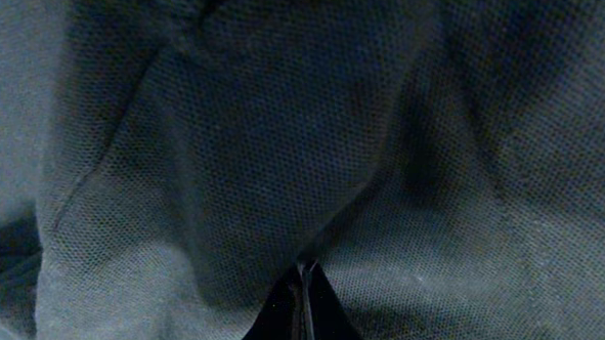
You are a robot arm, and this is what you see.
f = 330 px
What is the depth value of the point at (495,119)? I need it in cm. Tell me briefly. Its depth is about 6.9 cm.
From this vantage point, how far off is the point at (288,75)? I need it in cm. Tell me briefly. The point at (288,75) sits about 6.7 cm away.
how far away is the point at (495,119) from the point at (288,75)
I need it in cm. Tell me briefly. About 4.4 cm, straight-line.
Tell me how far into the scene the point at (152,55) sits, measured from the camera. I need it in cm. Tell me briefly. Depth: 6.9 cm.
